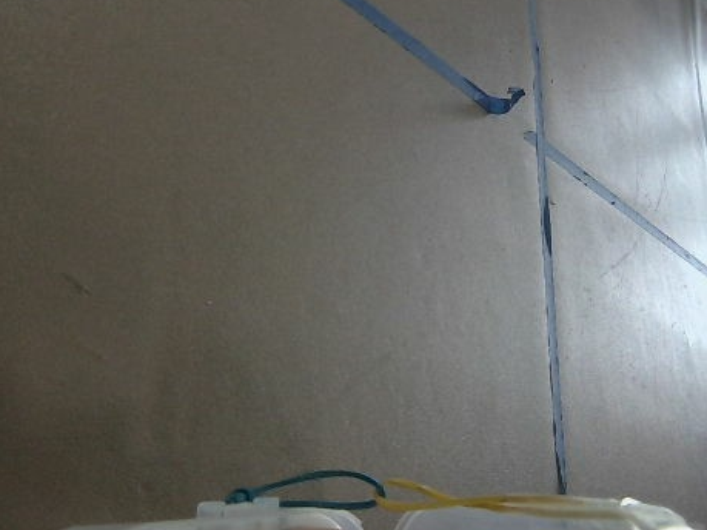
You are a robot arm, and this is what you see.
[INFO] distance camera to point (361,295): 29.9 centimetres.
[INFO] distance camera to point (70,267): 20.5 centimetres.
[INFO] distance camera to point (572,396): 42.6 centimetres.
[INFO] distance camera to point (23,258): 19.6 centimetres.
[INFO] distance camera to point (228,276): 24.8 centimetres.
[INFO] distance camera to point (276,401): 25.3 centimetres.
